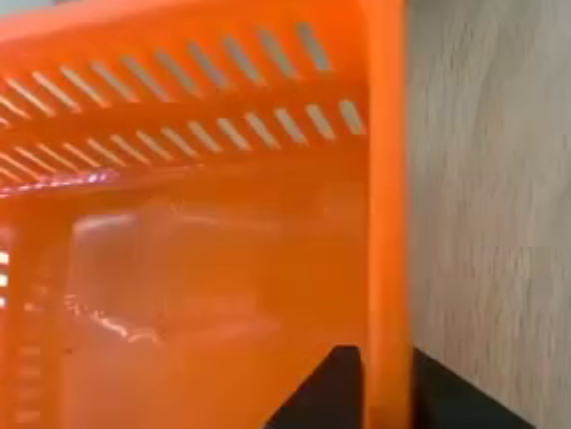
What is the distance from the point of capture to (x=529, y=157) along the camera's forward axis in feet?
0.445

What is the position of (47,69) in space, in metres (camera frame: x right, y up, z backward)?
(-0.047, 0.029, -0.133)

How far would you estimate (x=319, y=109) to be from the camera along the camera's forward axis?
0.142m

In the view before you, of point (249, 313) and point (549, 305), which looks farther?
point (249, 313)

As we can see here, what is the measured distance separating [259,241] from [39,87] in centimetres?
6.0

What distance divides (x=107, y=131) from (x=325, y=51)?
2.44 inches

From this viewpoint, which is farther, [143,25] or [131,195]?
[131,195]

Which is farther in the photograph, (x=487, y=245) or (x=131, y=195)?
(x=131, y=195)

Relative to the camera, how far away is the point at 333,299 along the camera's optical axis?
153 mm

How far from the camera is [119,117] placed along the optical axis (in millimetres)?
151

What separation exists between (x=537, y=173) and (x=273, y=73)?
5.9 cm

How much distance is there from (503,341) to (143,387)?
0.091 meters

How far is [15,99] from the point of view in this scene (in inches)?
5.70

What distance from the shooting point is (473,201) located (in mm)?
138

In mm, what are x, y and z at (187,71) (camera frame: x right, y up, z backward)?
(-19, 28, -131)

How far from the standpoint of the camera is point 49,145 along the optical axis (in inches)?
6.53

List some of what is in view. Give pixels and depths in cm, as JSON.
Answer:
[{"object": "orange basket", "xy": [73, 275], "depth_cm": 18.1}, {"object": "pale shelf", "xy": [493, 195], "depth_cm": 13.6}]

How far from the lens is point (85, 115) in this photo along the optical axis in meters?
0.150
